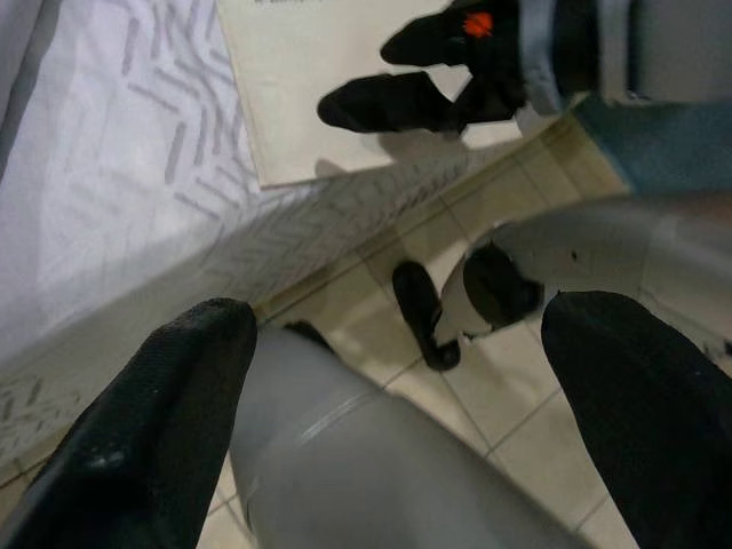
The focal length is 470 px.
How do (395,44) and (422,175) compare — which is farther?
(422,175)

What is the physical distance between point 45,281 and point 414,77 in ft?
0.717

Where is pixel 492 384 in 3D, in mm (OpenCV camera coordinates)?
(200, 179, 757)

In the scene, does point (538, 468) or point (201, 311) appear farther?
point (538, 468)

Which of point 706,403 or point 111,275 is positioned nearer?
point 706,403

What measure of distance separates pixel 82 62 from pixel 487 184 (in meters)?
0.693

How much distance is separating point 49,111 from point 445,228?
62.7cm

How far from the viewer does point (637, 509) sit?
0.243 feet

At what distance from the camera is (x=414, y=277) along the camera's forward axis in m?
0.740

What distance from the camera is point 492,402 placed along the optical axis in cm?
75.0

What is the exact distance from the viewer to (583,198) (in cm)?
88.3

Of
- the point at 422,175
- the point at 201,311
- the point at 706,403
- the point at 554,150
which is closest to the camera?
the point at 706,403

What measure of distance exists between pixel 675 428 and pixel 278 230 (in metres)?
0.294

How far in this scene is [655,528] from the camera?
0.229ft

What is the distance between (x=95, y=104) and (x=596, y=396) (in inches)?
10.91

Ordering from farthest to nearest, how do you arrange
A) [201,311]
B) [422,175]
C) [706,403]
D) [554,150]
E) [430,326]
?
[554,150] > [430,326] > [422,175] > [201,311] > [706,403]

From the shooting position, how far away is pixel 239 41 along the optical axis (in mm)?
280

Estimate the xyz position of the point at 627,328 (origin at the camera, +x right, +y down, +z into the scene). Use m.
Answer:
(0.044, 0.009, 0.078)

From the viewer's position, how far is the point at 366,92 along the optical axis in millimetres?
242

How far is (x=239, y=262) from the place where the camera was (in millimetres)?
341

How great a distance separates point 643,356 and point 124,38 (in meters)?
0.301

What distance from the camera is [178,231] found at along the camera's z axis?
0.268m

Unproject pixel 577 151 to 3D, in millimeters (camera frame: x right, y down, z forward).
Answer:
(401, -239, 891)
